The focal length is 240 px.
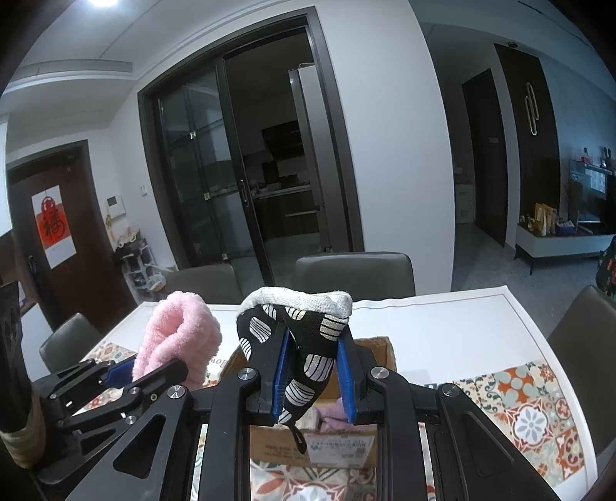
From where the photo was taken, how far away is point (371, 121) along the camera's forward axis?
1.08 meters

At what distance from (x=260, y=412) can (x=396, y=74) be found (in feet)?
4.78

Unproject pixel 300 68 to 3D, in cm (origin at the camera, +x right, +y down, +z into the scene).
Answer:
(-7.3, -130.1, 116.7)

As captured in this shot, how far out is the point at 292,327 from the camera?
0.343 feet

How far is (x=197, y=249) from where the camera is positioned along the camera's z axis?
6.095ft

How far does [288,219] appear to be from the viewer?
11.326 ft

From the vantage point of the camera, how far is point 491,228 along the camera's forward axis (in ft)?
7.81

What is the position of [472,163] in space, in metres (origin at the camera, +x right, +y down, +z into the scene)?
(2.281, -1.448, 2.578)

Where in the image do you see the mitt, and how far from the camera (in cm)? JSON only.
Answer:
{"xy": [298, 339], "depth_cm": 10.3}

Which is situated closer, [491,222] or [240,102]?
[491,222]

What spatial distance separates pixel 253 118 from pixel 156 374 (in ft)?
12.29

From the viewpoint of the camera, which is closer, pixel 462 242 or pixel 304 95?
pixel 304 95

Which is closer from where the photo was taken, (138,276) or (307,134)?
(307,134)

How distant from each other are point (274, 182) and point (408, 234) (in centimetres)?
278.2

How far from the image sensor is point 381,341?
0.31 meters

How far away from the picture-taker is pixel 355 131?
3.704 ft

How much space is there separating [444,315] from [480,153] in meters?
3.07

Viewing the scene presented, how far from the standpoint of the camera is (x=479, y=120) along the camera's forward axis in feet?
6.59
